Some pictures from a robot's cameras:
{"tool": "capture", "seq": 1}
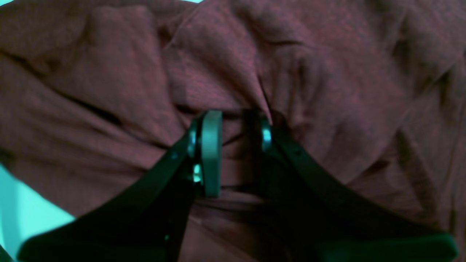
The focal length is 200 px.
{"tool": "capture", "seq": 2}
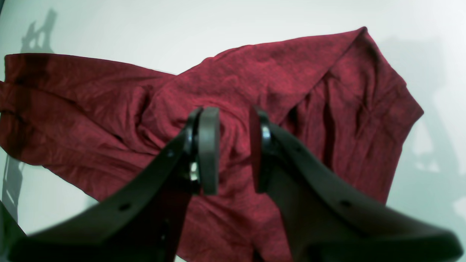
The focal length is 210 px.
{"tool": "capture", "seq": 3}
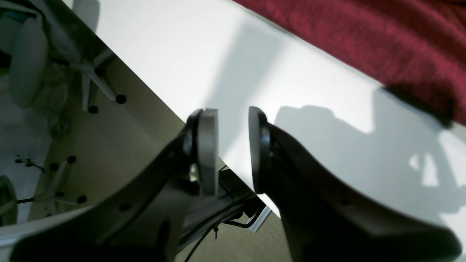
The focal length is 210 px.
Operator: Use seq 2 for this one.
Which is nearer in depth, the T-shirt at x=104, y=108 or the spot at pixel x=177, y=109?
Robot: The spot at pixel x=177, y=109
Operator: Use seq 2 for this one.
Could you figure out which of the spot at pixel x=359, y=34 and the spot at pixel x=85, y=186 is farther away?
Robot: The spot at pixel x=85, y=186
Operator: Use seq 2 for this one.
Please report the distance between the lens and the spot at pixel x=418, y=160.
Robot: ~14.7cm
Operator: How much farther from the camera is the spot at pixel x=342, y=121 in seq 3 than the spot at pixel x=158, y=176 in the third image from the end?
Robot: 10.1cm
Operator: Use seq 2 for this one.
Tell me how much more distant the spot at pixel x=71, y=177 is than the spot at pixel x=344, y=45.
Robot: ~9.9cm
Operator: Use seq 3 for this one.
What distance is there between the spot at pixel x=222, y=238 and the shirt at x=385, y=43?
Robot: ~94.5cm
